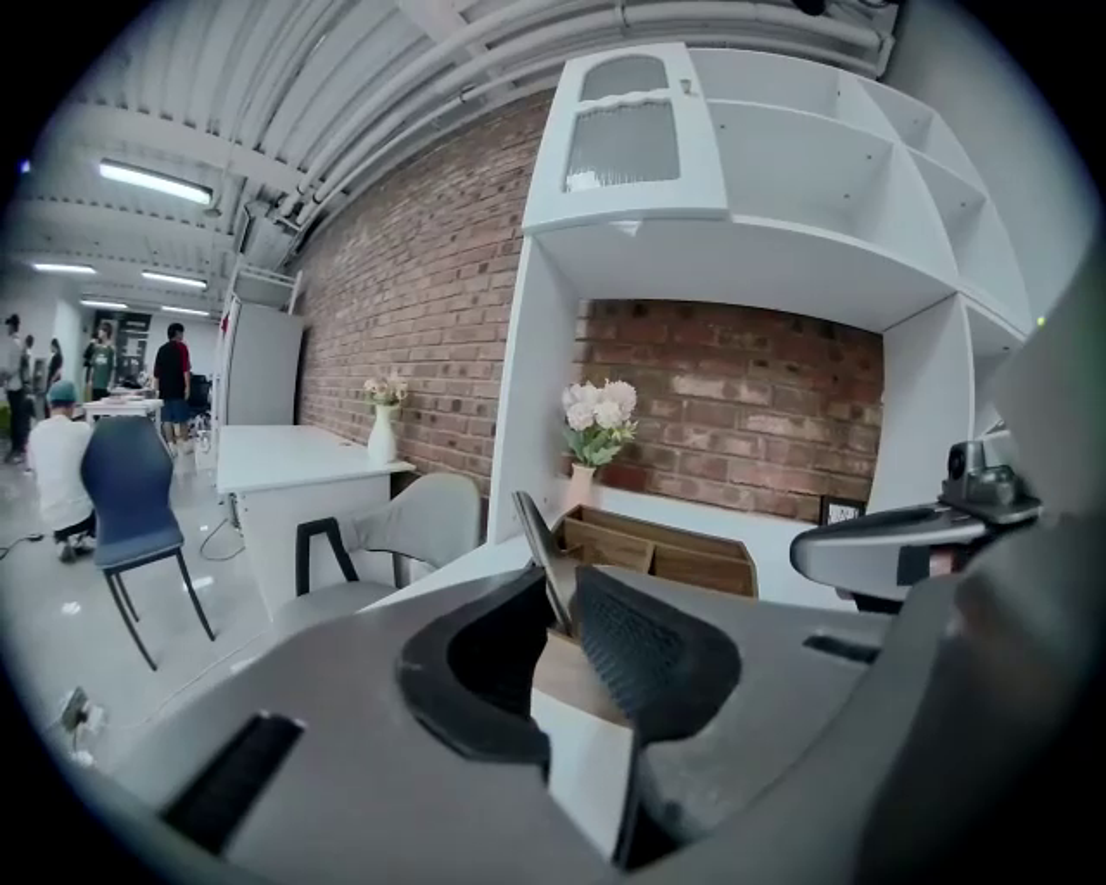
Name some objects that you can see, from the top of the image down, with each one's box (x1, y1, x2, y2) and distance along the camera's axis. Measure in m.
1. flower vase: [366, 404, 397, 467]; 0.808 m
2. flower vase: [567, 463, 596, 508]; 0.503 m
3. gray armchair: [273, 474, 480, 636]; 0.676 m
4. wooden organizer box: [555, 506, 757, 598]; 0.255 m

